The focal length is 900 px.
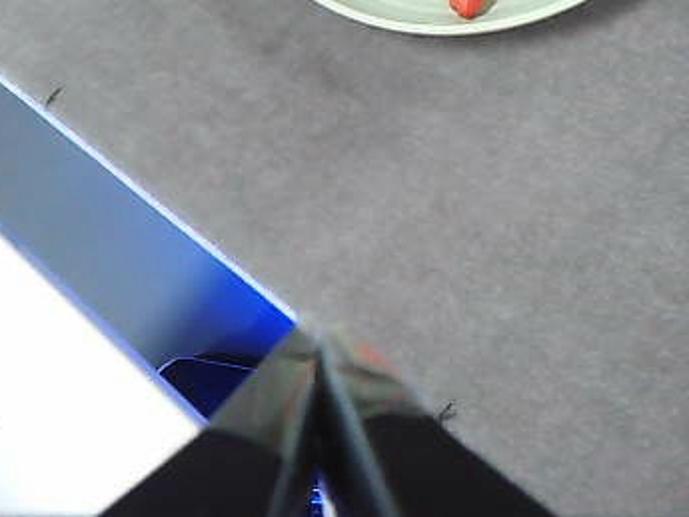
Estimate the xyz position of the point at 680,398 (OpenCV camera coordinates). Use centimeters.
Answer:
(10.9, 4.5, 30.3)

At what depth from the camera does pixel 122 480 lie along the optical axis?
1.106 feet

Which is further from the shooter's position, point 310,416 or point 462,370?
point 462,370

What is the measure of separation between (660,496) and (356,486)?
22.8 centimetres

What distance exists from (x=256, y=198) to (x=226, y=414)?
0.259 m

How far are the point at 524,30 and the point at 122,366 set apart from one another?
7.96 inches

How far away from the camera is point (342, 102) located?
0.359 m

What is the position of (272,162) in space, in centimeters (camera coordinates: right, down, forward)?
(-2.9, -3.9, 36.0)

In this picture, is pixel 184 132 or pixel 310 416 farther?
pixel 184 132

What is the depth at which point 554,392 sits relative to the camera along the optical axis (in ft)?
1.028

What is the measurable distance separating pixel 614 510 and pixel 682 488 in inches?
0.88

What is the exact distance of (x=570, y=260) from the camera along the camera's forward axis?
322 mm

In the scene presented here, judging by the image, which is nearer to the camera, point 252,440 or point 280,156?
point 252,440

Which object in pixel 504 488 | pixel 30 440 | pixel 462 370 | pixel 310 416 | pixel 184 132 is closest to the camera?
pixel 504 488

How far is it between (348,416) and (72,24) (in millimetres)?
343

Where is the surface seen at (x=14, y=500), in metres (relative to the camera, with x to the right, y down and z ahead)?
(-0.123, 0.090, 0.345)

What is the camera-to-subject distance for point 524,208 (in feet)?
1.085

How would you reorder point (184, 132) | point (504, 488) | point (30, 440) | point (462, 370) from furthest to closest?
point (184, 132)
point (30, 440)
point (462, 370)
point (504, 488)

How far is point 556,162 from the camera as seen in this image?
0.332 meters

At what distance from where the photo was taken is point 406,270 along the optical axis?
33.6cm

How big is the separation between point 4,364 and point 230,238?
101mm

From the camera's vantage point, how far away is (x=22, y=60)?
0.399 m

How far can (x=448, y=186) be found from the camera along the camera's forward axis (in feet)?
1.115
